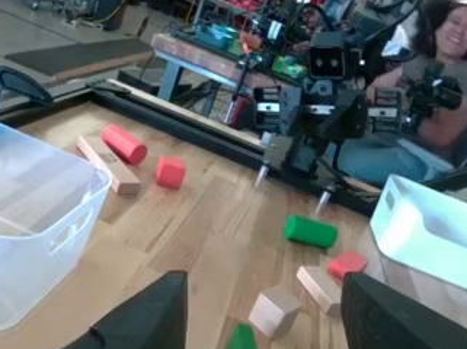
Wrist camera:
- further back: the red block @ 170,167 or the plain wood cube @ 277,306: red block
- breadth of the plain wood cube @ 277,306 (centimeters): 3.5
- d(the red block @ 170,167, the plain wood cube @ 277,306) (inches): 10.6
